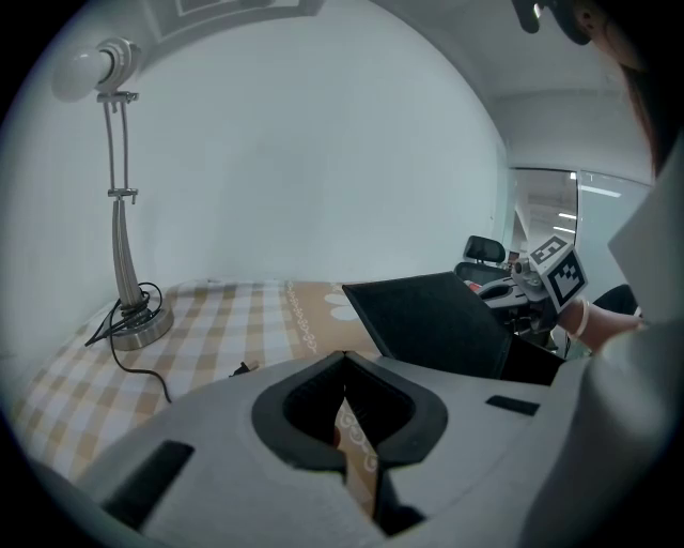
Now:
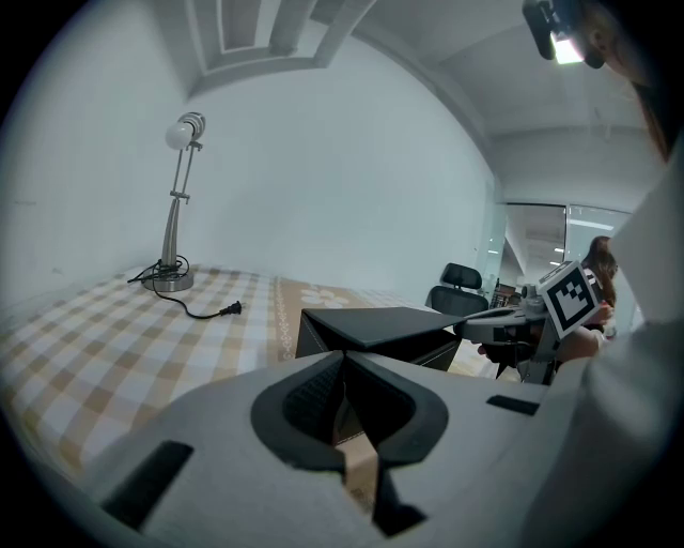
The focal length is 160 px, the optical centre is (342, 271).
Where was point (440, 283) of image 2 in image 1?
[464, 258]
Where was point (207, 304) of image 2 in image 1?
[196, 366]
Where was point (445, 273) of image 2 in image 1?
[468, 247]
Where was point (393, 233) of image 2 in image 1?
[419, 207]
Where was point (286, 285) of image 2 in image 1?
[302, 292]
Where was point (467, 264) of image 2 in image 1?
[488, 236]
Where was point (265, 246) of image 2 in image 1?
[264, 243]
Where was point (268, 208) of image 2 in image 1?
[261, 188]
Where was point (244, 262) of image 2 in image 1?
[239, 270]
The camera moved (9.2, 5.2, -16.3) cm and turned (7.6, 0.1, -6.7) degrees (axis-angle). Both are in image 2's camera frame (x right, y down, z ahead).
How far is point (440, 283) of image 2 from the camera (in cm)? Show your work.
Same point in image 1: (464, 258)
Lens distortion: too large to triangulate
Depth by eye ≈ 117.0 cm
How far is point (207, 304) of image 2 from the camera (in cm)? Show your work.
Same point in image 1: (196, 366)
Lens distortion: too large to triangulate
Depth by eye ≈ 30.6 cm
